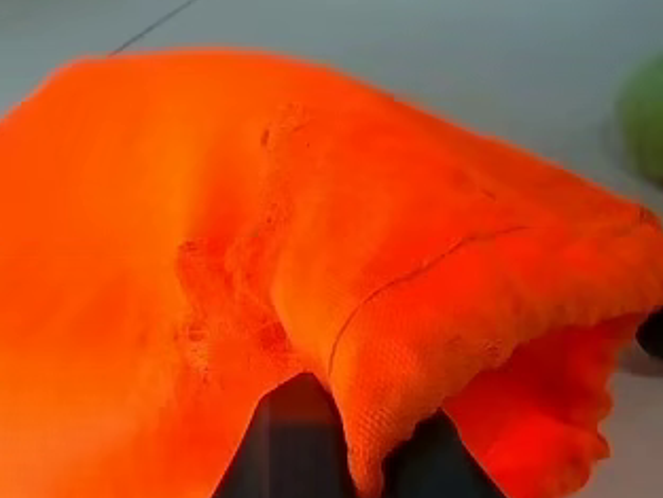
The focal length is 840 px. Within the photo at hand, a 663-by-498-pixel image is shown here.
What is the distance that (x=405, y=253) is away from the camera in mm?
93

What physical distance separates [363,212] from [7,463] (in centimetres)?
7.7

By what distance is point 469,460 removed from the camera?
71 millimetres

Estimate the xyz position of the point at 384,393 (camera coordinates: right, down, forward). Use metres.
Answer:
(0.005, 0.013, 0.073)

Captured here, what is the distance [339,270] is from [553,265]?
0.094ft

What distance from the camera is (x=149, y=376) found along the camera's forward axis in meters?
0.125

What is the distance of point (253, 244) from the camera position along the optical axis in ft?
0.402

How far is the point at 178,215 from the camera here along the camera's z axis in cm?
14.1

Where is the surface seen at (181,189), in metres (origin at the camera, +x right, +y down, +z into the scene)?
(-0.026, -0.010, 0.144)

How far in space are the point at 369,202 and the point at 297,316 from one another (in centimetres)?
2.3

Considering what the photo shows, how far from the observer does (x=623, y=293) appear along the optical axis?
0.118 metres

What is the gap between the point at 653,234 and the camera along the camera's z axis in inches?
5.49

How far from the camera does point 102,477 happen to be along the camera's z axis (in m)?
0.125

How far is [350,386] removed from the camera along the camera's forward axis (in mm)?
74

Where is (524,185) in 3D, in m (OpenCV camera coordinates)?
(0.029, -0.009, 0.131)

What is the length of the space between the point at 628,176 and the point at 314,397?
178mm
